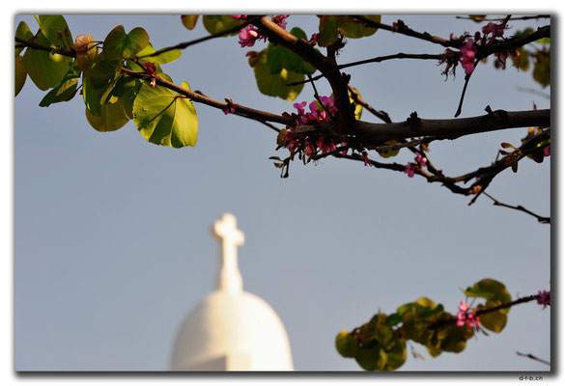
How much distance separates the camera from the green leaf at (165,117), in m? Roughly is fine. 1.10 m
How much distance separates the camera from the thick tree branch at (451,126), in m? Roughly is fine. 1.02 m
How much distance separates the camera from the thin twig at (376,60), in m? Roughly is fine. 1.01 m
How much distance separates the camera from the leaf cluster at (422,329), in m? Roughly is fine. 1.39 m
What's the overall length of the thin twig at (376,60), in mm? 168 mm
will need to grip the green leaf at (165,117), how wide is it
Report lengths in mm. 79 mm
